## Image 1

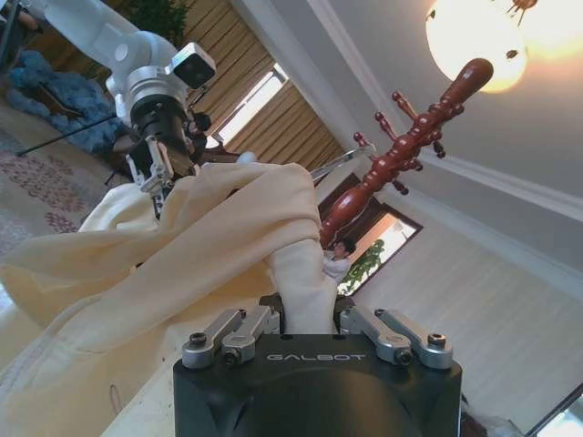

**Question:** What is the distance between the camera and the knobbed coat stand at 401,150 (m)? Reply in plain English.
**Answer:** The distance from the camera to the knobbed coat stand at 401,150 comes out to 1.09 m.

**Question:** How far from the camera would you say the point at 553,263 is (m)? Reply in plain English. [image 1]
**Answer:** Looking through the camera, the point at 553,263 is about 3.51 m away.

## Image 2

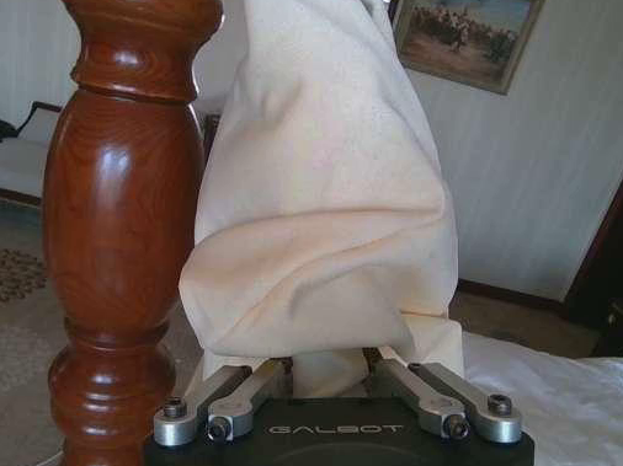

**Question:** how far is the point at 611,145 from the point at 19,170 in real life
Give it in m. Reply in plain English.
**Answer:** The point at 19,170 and the point at 611,145 are 3.71 m apart.

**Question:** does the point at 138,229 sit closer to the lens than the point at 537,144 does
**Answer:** Yep.

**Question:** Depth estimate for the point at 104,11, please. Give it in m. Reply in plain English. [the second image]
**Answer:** Relative to the camera, the point at 104,11 sits at a depth of 0.20 m.

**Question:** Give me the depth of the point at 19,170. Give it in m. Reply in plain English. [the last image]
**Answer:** From the lens, the point at 19,170 is about 2.64 m away.

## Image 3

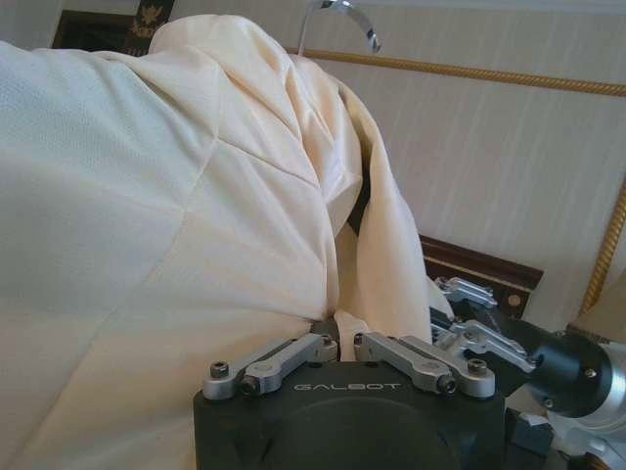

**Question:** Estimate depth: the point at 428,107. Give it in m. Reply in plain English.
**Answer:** The point at 428,107 appears at a camera distance of 1.80 m.

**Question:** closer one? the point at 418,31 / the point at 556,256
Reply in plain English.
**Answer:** Of the point at 418,31 and the point at 556,256, nearest the camera position is the point at 556,256.

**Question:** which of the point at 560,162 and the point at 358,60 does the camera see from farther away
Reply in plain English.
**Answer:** When the point at 560,162 and the point at 358,60 are compared by camera distance, the farther is the point at 358,60.

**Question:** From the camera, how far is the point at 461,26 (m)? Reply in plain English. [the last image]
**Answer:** The camera is separated from the point at 461,26 by 1.77 m.

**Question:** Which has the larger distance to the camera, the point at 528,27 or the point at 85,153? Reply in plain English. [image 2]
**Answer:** Measured from the camera, the farther of the point at 528,27 and the point at 85,153 is the point at 528,27.

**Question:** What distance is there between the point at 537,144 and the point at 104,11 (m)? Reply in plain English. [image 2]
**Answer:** The distance of the point at 537,144 from the point at 104,11 is about 3.53 m.

